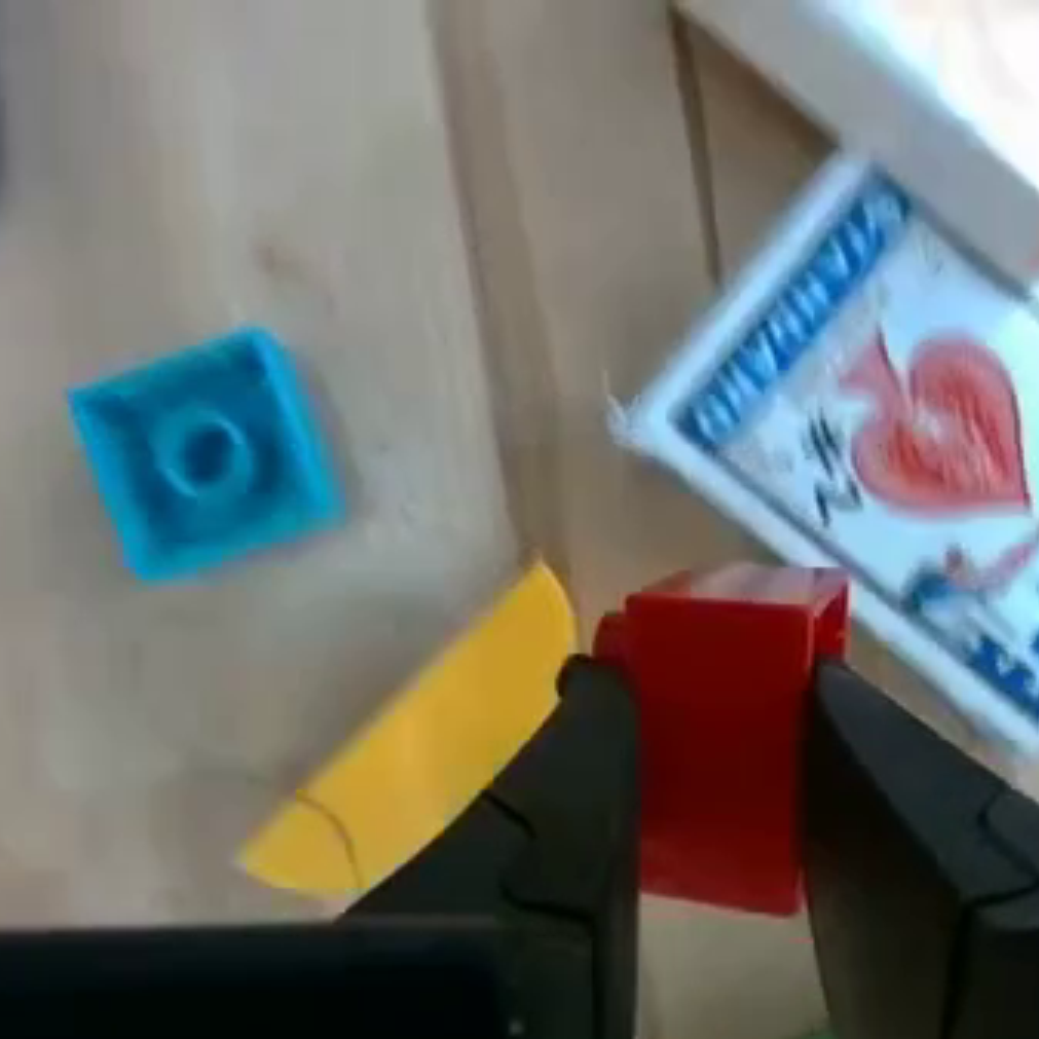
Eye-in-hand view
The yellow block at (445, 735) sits 16.7 cm from the camera.
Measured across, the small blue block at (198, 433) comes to 3.7 cm.
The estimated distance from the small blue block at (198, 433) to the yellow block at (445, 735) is 6.5 cm.
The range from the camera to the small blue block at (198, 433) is 16.9 cm.
